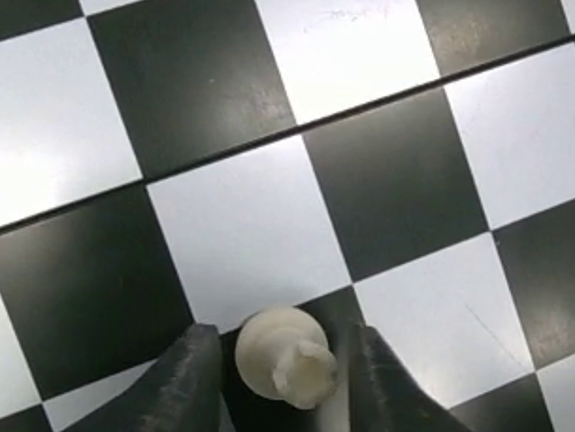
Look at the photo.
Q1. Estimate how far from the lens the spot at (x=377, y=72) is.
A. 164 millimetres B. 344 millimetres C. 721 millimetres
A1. A.

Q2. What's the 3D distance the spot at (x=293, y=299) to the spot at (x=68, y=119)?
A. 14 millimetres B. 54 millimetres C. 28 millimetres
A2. B.

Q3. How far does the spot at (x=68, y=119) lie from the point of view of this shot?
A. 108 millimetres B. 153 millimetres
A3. B.

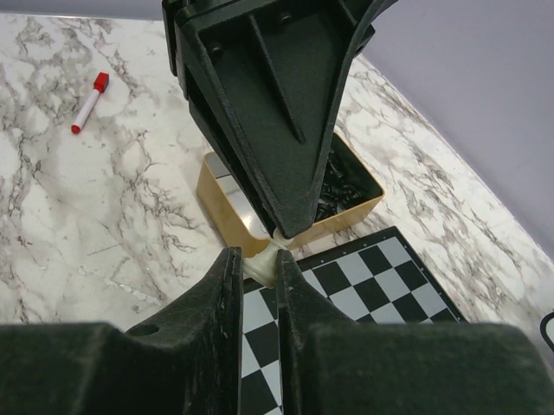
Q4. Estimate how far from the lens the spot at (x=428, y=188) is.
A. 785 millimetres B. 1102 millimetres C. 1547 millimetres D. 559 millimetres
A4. D.

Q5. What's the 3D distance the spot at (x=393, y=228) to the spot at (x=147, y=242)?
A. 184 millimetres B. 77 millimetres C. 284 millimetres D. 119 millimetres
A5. C.

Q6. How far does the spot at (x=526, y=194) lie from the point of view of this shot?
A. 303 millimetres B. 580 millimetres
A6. B.

